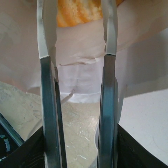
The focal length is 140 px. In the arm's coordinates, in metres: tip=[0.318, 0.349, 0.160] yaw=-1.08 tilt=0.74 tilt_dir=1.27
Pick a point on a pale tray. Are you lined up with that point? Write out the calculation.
Pale tray: pixel (155, 115)
Where the gripper would land if it went straight down: (80, 129)
Offset right in the picture ~ 0.035 m
Offset up in the picture ~ -0.014 m (as if seen from straight overhead; perspective puts the point's pixel above the landing spot)
Picture right, in the arm's axes = (cos(yaw), sin(yaw)) = (cos(-1.08), sin(-1.08)) = (0.471, -0.882)
Picture up, in the arm's axes = (-sin(yaw), cos(yaw)) = (0.882, 0.471)
Move = offset right * picture right + offset up * picture up = 0.035 * (0.471, -0.882) + (-0.014) * (0.882, 0.471) = (0.004, -0.037) m
Target = tip + move = (0.318, 0.349) + (0.004, -0.037) = (0.322, 0.312) m
Distance to move = sqrt(0.004**2 + (-0.037)**2) = 0.037 m
Lined up (within 0.02 m)? 0.037 >= 0.02, so no
